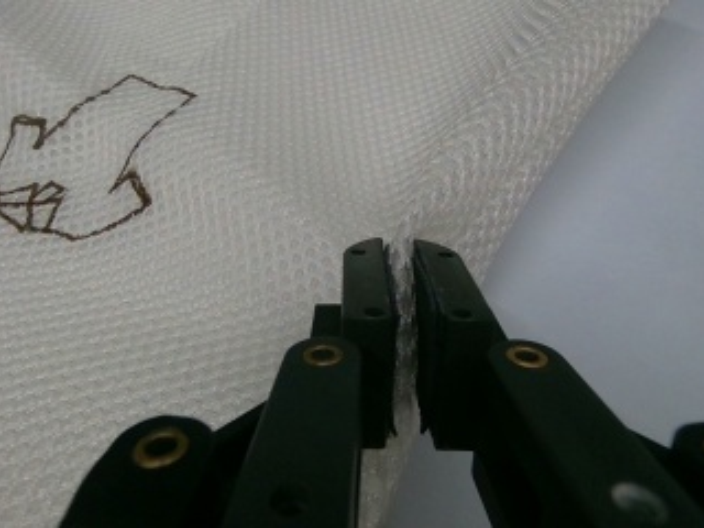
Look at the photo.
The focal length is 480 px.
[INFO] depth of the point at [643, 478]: 4.8 cm
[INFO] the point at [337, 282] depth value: 12.3 cm
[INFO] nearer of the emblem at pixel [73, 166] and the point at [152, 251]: the point at [152, 251]
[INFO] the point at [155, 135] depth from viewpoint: 16.5 cm
